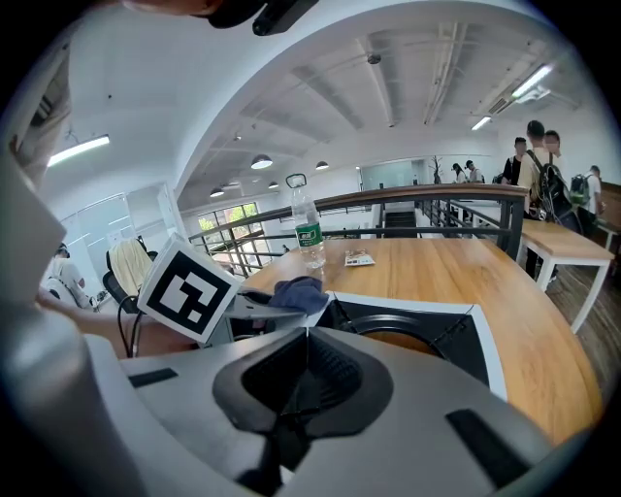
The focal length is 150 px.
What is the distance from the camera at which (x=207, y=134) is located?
1.195 metres

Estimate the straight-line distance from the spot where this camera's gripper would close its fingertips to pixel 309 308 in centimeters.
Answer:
9.7

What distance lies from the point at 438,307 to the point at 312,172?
635.6 cm

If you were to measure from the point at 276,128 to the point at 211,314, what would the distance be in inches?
183.48

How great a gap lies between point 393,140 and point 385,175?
4.132 feet

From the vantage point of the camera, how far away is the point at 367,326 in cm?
16.7

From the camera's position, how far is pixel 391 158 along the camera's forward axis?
13.580 feet

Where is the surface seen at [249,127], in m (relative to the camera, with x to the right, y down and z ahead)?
(-1.469, -3.052, 2.711)

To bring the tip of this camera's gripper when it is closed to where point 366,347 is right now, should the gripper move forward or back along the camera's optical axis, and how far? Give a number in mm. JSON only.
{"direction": "back", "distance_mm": 38}

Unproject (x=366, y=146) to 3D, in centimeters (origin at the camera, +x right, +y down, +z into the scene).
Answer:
(192.5, -379.0, 424.4)

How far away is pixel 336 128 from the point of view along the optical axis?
3.826m

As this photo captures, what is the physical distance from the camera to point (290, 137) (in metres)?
3.790

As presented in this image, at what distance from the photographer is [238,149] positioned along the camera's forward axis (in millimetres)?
3396

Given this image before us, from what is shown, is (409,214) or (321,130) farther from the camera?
(409,214)

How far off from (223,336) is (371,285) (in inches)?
14.01

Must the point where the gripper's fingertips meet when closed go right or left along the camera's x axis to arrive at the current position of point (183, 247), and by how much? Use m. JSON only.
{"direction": "left", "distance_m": 0.086}

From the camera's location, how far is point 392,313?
0.179 meters

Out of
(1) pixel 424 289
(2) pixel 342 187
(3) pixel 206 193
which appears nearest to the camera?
(1) pixel 424 289

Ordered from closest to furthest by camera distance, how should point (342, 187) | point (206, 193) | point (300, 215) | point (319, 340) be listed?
point (319, 340) < point (300, 215) < point (206, 193) < point (342, 187)

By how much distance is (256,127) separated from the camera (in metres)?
2.817

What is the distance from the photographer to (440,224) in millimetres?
2214

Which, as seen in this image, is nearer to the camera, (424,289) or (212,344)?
(212,344)

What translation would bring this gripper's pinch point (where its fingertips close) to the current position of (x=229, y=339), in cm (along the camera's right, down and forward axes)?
(-6.5, 2.2, 0.3)

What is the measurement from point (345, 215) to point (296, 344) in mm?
5681

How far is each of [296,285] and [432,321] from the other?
0.613 ft

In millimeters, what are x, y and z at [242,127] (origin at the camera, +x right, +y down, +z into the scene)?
(-1617, -2981, 2606)

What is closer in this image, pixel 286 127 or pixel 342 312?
pixel 342 312
